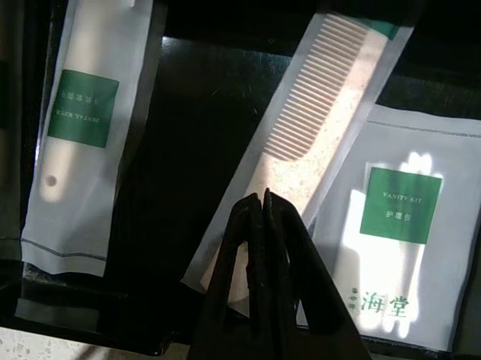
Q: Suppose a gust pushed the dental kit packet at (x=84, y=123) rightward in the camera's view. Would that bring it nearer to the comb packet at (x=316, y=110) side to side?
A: Yes.
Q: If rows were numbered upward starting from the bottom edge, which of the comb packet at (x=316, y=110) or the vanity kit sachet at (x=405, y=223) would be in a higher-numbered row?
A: The comb packet.
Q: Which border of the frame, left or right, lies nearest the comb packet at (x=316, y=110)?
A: Right.
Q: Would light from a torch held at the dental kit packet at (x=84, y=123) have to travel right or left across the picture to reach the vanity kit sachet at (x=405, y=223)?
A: Right.
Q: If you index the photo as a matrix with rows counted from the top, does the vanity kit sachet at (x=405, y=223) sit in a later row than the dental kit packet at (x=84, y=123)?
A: Yes.
